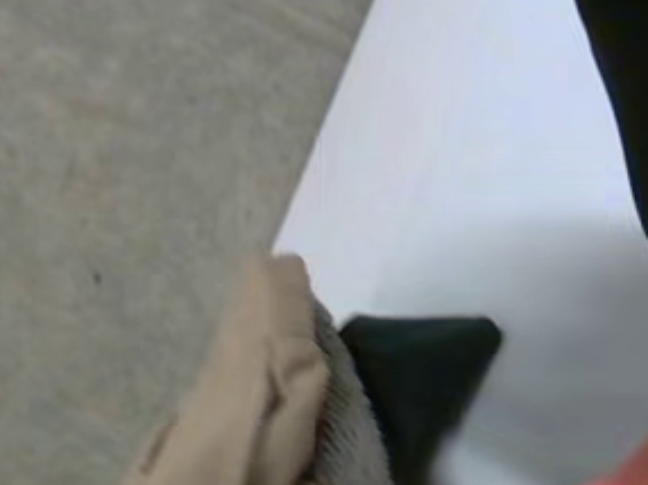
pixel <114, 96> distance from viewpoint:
55 centimeters
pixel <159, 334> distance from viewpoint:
57 centimeters
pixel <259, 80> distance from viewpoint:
59 centimeters
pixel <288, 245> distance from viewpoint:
57 centimeters
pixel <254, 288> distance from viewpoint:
31 centimeters
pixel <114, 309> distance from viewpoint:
56 centimeters
